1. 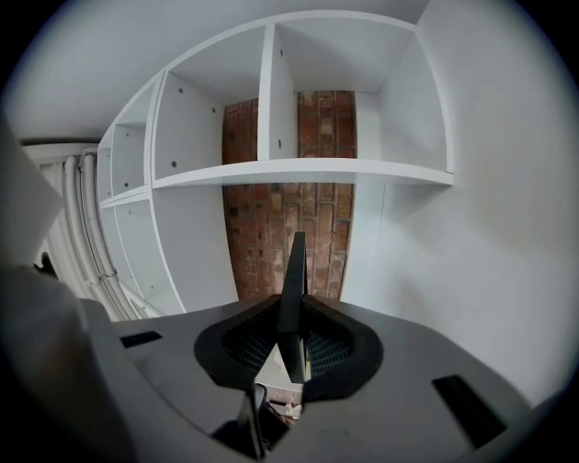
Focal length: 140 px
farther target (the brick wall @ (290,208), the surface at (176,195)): The brick wall @ (290,208).
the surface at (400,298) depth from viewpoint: 9 inches.
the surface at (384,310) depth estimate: 11 inches.
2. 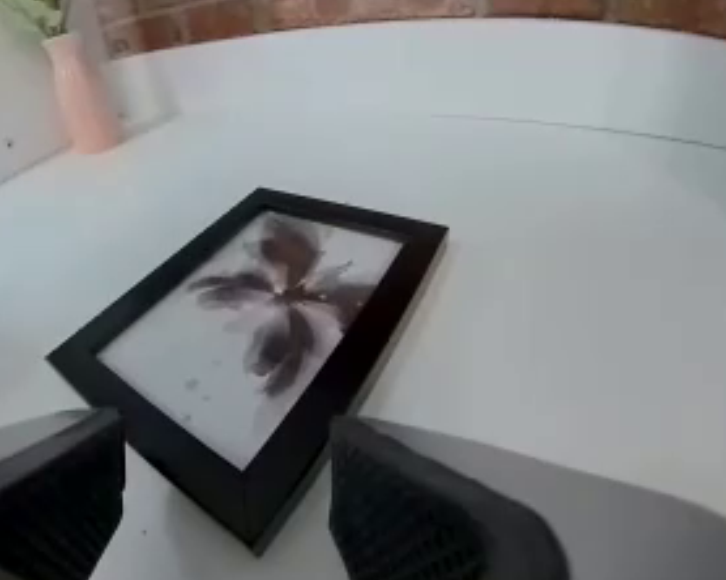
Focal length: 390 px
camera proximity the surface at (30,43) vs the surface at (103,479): The surface at (103,479).
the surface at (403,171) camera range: 11 inches.
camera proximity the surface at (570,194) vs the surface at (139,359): The surface at (139,359).
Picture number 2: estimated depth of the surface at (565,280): 8 inches.
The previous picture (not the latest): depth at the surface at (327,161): 6 inches.
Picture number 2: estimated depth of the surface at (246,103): 15 inches.
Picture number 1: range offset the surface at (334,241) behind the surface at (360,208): 5 inches.
